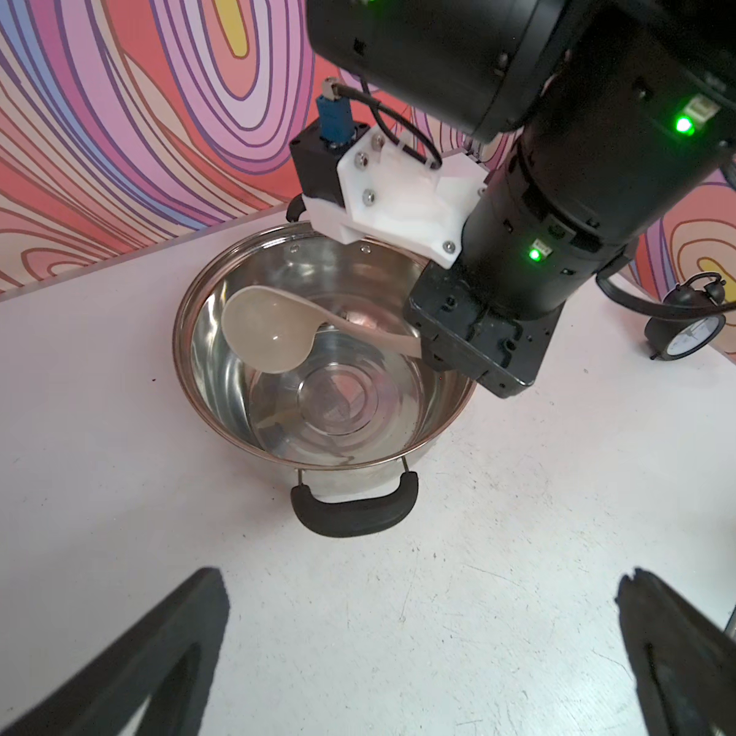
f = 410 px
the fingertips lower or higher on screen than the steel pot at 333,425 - Lower.
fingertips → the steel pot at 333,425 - 0.348 metres.
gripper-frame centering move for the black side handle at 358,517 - Left 0.042 metres; down 0.114 metres.
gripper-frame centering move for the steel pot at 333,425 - Left 0.094 metres; down 0.162 metres.
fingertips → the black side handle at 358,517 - 0.178 metres.
